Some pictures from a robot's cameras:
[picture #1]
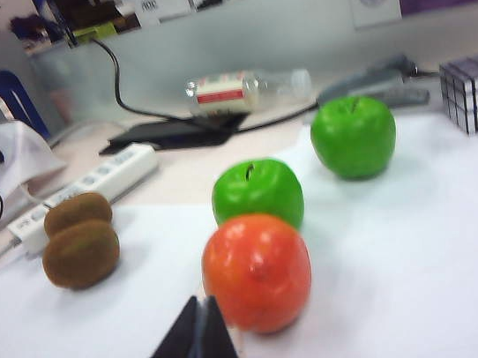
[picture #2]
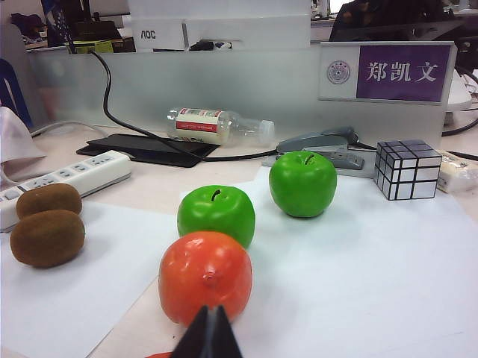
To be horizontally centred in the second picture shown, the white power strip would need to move right.
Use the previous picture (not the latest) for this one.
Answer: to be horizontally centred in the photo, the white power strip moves right.
